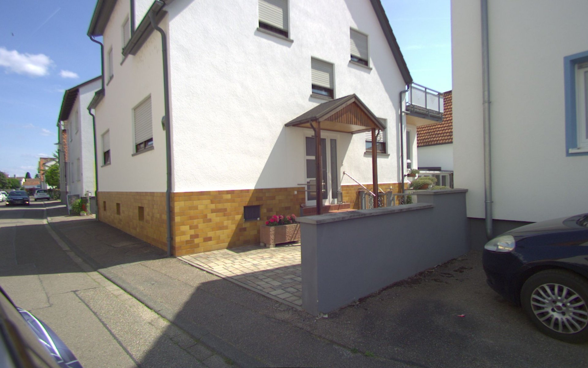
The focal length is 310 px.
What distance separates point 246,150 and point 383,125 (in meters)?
4.16

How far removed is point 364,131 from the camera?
9600 mm

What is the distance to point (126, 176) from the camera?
9.65 metres

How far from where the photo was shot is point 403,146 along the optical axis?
1165 centimetres

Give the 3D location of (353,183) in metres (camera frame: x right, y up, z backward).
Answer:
(2.08, -0.02, -9.84)

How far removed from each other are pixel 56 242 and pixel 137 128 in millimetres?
4054

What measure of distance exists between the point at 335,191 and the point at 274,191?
261 centimetres

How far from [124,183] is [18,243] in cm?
305

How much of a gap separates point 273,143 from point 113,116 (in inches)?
267

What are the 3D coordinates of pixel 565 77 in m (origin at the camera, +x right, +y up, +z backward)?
(4.00, 1.48, -4.42)

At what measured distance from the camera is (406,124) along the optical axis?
472 inches

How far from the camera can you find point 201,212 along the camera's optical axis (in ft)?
21.5

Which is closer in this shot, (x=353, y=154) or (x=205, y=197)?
(x=205, y=197)

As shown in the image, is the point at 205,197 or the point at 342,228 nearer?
the point at 205,197

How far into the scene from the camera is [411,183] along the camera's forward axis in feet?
42.6

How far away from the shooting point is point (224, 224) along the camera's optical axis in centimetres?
688

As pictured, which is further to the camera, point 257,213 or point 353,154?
point 353,154

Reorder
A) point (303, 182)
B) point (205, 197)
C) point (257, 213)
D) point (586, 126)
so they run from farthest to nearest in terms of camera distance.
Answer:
point (303, 182), point (257, 213), point (205, 197), point (586, 126)

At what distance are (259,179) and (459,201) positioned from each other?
14.2 feet

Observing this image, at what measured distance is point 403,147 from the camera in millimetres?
11653

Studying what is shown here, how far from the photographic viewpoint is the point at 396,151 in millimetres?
11459

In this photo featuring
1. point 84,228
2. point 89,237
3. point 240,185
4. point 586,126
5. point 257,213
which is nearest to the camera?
point 586,126

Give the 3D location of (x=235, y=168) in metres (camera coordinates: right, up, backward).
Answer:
(-1.25, 0.33, -7.14)
